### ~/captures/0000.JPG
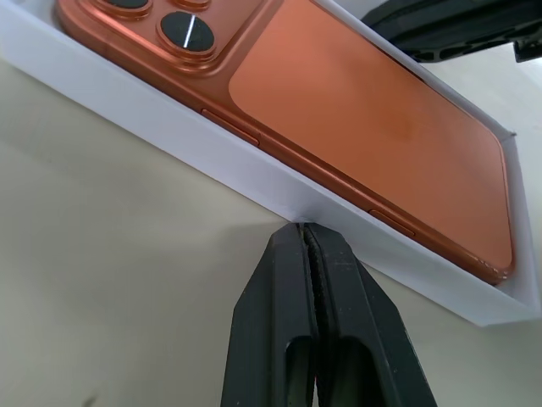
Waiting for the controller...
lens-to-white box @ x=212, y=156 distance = 9 centimeters.
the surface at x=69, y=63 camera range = 8 centimeters.
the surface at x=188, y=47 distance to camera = 8 centimeters.
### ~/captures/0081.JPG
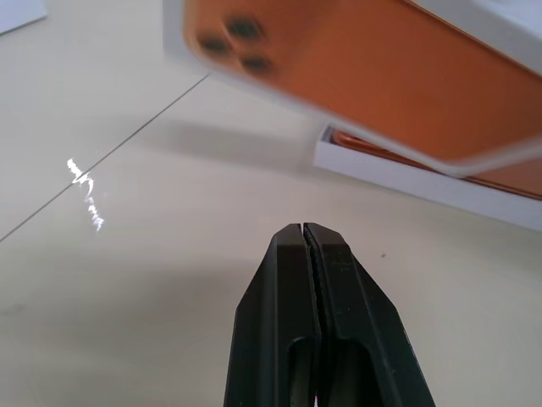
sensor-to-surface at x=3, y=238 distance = 14 centimeters.
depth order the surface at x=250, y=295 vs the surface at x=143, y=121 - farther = The surface at x=143, y=121.
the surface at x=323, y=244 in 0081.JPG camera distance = 8 centimeters.
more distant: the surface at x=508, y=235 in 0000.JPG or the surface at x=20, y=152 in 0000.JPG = The surface at x=508, y=235 in 0000.JPG.
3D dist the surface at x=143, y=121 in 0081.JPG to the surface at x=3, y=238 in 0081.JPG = 9 centimeters.
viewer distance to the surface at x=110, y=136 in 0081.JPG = 18 centimeters.
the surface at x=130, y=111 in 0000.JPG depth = 9 centimeters.
